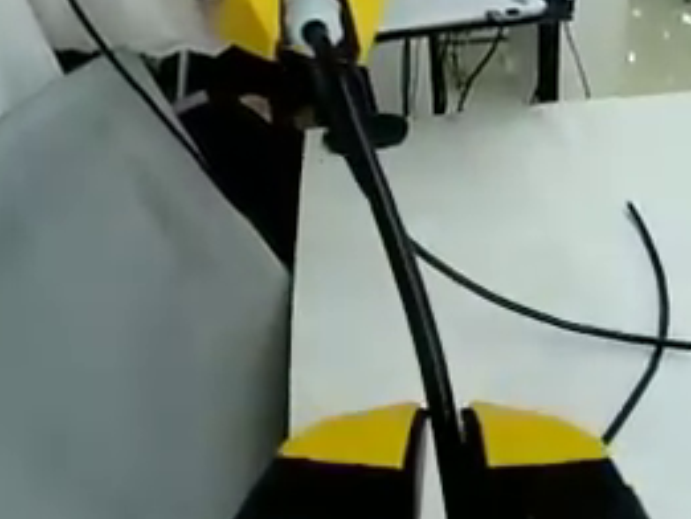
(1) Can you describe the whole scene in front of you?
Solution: A black cable stretches from a yellow and black device at the top down to yellow-tipped jaws at the bottom. Below it is a white surface with thinner black cables crossing on the right, and a large grey surface is on the left. A table edge, more wires and a shiny floor are visible in the background.
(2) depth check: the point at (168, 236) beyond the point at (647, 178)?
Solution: No.
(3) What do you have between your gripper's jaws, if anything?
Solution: A thick black cable runs between the jaws.
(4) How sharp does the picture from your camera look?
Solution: Somewhat blurry and low in detail.
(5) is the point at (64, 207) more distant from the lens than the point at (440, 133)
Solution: No.
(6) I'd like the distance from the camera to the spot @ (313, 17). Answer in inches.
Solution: About 7.2 inches.
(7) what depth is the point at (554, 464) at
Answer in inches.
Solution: About 3.3 inches.
